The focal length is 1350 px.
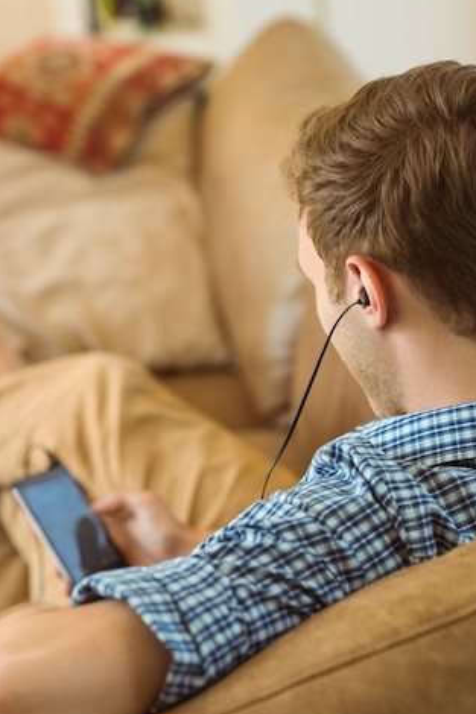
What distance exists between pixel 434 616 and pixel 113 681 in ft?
0.68

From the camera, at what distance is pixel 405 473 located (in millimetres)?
940

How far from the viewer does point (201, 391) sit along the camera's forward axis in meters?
2.24

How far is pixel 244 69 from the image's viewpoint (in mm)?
2387

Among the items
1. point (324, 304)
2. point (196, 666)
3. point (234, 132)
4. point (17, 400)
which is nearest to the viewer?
point (196, 666)

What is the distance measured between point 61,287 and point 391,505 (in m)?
1.48

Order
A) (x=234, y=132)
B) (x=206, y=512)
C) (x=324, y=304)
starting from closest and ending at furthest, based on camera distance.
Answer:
(x=324, y=304) → (x=206, y=512) → (x=234, y=132)

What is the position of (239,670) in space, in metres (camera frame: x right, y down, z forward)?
(0.00, 0.20, 0.88)

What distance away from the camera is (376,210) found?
941 mm

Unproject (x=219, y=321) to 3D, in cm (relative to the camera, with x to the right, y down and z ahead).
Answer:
(-3, -6, 235)

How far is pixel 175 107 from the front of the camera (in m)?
2.62

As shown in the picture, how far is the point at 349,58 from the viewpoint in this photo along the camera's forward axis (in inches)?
93.4

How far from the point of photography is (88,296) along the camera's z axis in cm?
232

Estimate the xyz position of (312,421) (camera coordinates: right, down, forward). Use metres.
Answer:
(0.08, 0.07, 1.44)

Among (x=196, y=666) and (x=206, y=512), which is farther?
(x=206, y=512)

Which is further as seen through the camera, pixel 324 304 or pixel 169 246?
pixel 169 246

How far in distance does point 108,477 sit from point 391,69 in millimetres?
973

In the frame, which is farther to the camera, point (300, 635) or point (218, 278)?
point (218, 278)

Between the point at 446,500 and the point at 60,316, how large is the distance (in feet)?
4.72

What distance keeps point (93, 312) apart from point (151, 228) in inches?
8.1

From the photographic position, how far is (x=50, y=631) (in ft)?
2.90

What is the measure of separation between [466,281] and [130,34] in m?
2.41

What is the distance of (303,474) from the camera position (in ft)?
3.70
